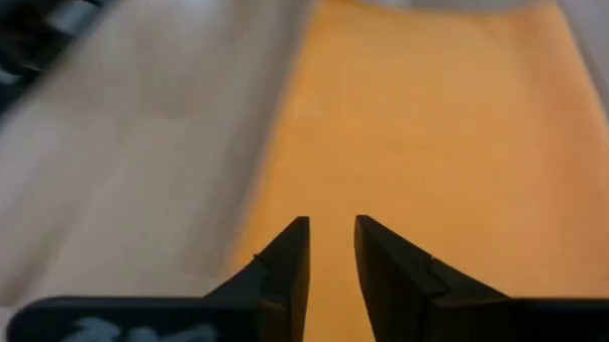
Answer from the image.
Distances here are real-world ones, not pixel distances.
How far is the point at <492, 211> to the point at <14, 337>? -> roughly 20.3 cm
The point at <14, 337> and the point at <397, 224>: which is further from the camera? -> The point at <397, 224> is more distant.
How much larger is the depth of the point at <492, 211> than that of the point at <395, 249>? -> Depth difference is 10.5 cm.
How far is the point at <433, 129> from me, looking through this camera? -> Roughly 21.9 cm.
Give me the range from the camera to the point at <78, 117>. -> The camera is 22.6 cm from the point at <78, 117>.
